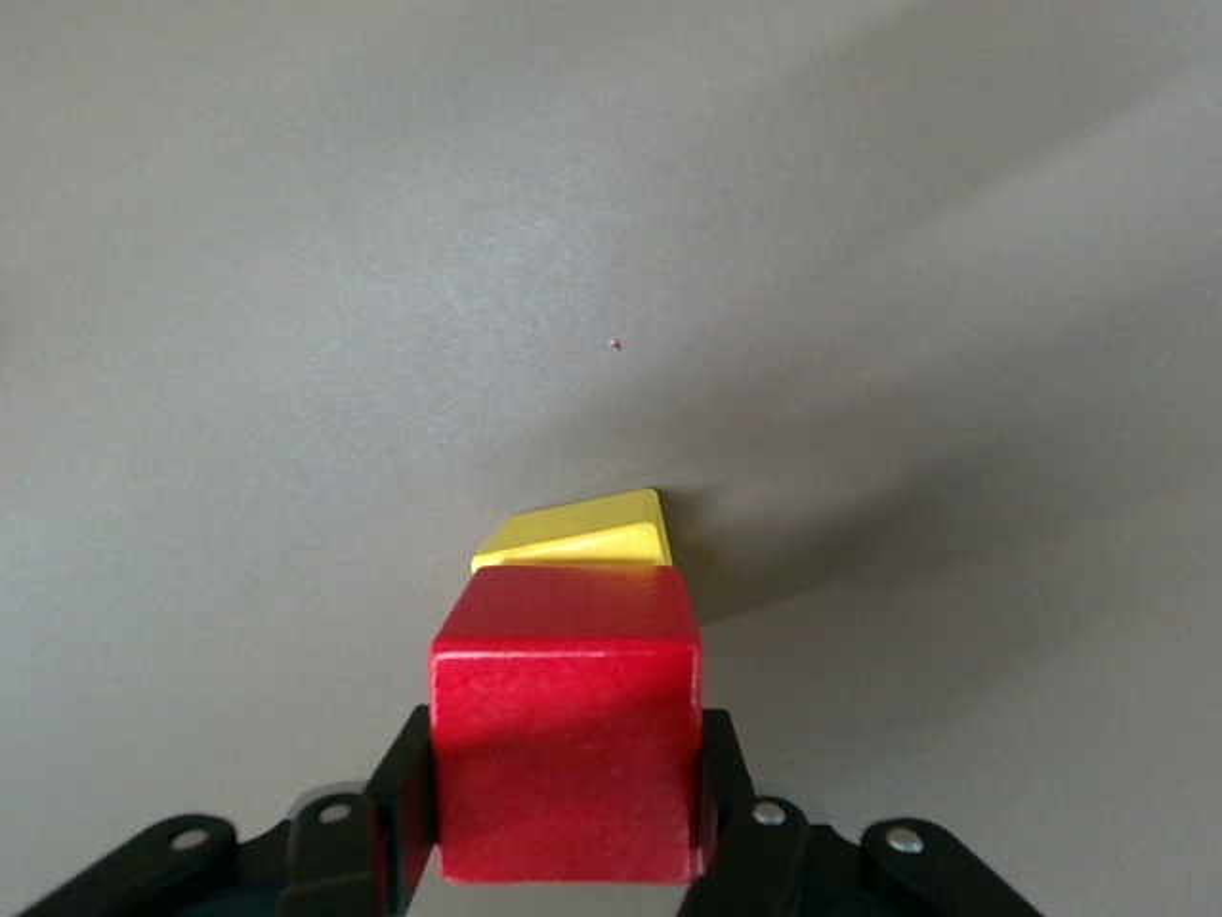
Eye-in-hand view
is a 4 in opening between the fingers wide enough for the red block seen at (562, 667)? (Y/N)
Y

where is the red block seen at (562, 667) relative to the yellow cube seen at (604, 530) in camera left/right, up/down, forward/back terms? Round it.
0 in left, then 1 in down, then 2 in back

